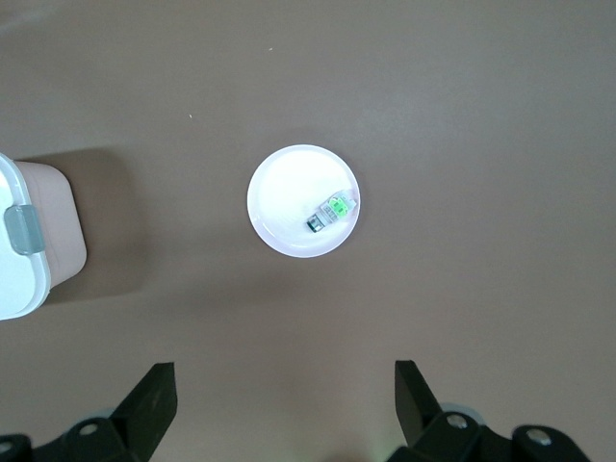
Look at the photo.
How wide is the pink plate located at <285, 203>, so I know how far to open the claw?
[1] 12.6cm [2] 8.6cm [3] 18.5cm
3
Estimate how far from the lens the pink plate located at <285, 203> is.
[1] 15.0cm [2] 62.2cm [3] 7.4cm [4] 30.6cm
2
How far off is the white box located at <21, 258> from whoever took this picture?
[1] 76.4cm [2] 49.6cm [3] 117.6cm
2
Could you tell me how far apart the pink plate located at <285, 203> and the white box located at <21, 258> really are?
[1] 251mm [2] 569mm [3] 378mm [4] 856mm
3
